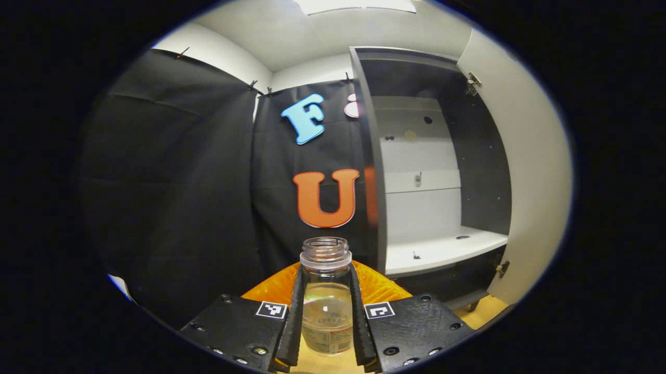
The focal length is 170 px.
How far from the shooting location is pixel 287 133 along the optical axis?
2.785 ft

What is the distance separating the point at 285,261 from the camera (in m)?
0.80

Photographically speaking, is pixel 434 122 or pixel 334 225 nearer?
pixel 434 122

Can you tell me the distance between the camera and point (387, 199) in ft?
1.66

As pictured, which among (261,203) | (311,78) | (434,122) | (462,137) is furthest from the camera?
(311,78)

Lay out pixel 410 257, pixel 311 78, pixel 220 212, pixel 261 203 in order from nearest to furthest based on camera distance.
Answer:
1. pixel 410 257
2. pixel 220 212
3. pixel 261 203
4. pixel 311 78

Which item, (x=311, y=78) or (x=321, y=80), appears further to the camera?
(x=311, y=78)

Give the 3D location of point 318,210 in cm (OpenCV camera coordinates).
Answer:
(-6.1, 11.6, 75.3)

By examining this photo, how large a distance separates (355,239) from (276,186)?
1.585ft

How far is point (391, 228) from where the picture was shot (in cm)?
49.9

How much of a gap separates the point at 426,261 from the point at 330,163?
0.63m

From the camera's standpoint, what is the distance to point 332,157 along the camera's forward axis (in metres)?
0.78

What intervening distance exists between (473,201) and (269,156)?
36.93 inches

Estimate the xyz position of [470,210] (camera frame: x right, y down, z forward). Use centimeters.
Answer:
(45.7, 8.3, 40.2)

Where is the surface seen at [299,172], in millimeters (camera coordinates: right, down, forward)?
(-157, -88, 800)

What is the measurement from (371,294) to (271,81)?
7.311 feet

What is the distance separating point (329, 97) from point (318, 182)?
1.928 ft

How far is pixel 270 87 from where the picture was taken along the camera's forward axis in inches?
59.42

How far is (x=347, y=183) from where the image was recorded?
0.74 meters

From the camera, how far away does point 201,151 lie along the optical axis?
561mm

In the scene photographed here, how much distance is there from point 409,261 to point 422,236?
23.6 centimetres

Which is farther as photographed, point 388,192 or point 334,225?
point 334,225

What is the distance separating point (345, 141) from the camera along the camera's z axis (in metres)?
0.78
